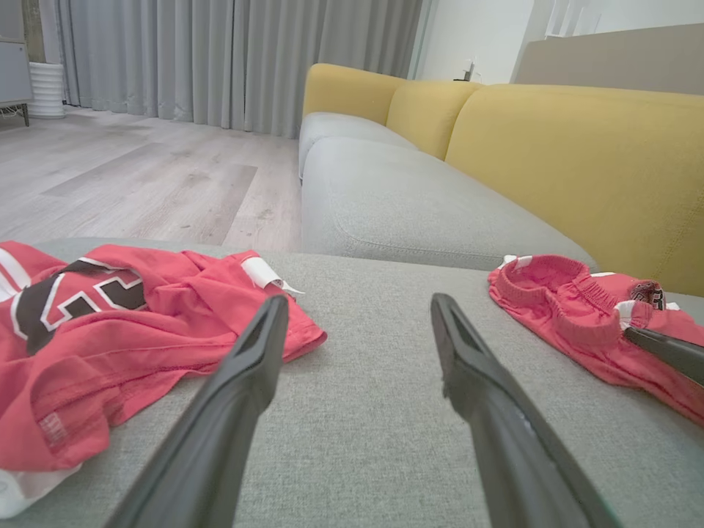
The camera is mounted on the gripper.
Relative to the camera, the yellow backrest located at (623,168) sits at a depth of 0.7 meters.
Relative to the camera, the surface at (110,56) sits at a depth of 3.1 meters.
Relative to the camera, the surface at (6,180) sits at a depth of 1.4 meters.
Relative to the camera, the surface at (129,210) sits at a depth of 1.4 meters.
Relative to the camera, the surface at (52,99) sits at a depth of 2.5 meters.
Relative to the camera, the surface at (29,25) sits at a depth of 2.4 meters.
